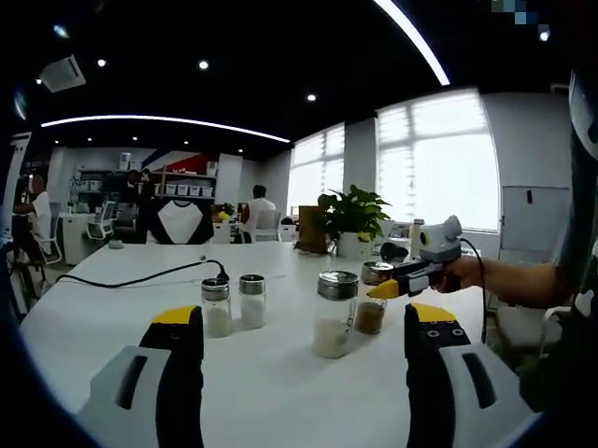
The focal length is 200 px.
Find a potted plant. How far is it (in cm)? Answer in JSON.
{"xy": [353, 214], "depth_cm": 91.4}
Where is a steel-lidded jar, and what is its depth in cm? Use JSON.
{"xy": [252, 284], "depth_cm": 29.2}
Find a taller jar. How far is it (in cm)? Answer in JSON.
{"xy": [337, 285], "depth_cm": 22.3}
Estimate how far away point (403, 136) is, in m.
2.254
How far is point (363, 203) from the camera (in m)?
0.947
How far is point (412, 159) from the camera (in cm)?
216.9
